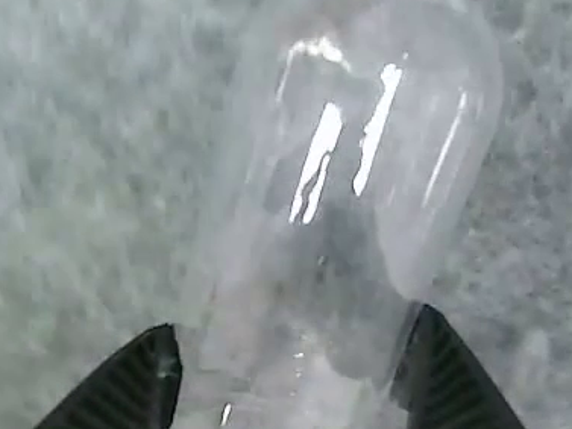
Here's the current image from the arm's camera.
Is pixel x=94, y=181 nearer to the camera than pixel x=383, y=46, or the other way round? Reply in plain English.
Going with pixel x=383, y=46.
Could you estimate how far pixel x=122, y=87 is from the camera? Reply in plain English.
Approximately 13.1 cm.
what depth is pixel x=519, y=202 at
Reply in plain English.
Somewhere near 13.6 cm.
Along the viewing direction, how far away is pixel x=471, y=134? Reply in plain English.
12.4 cm or so.
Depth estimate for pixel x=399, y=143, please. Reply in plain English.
Close to 11.9 cm.
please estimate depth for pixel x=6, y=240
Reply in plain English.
Estimated at 14.3 cm.
